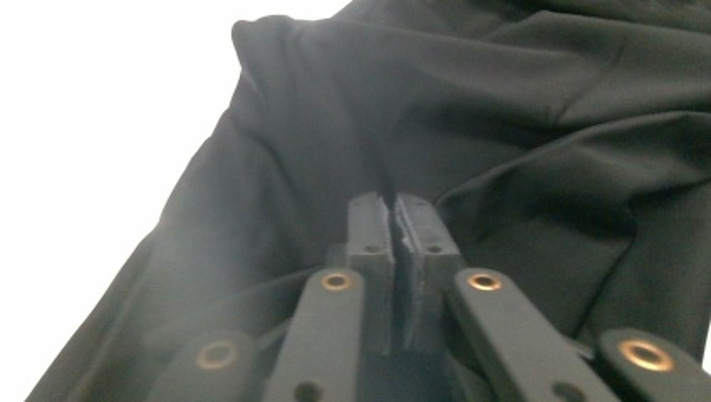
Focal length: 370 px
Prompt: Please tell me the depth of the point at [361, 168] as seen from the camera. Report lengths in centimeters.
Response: 16.9 cm

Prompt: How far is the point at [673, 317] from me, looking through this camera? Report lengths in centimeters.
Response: 10.4 cm

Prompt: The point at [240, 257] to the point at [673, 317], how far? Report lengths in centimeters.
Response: 14.2 cm

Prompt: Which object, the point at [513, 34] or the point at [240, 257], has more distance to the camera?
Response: The point at [513, 34]

